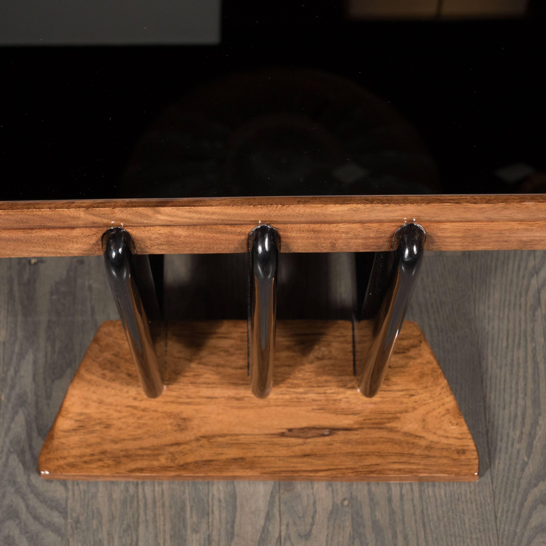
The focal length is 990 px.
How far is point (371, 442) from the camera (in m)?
1.161
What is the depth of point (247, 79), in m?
0.896
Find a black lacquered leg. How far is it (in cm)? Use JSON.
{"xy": [261, 306], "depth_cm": 98.2}
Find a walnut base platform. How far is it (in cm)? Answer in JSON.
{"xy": [251, 425], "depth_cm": 116.7}
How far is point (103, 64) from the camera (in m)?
0.904
